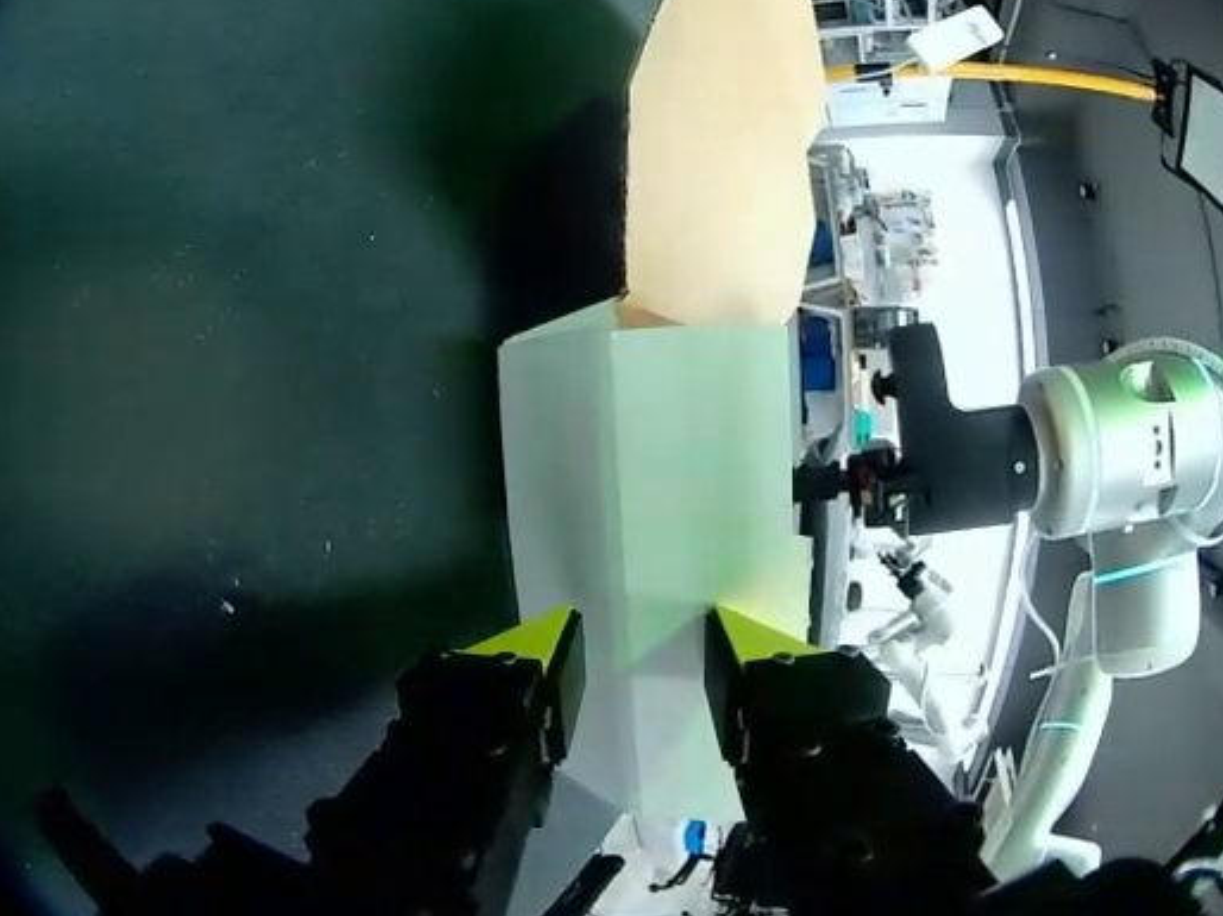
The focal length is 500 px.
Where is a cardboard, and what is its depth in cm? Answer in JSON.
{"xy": [650, 410], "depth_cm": 10.5}
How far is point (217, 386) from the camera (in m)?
0.065
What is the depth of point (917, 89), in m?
2.995
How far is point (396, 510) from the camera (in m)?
0.105
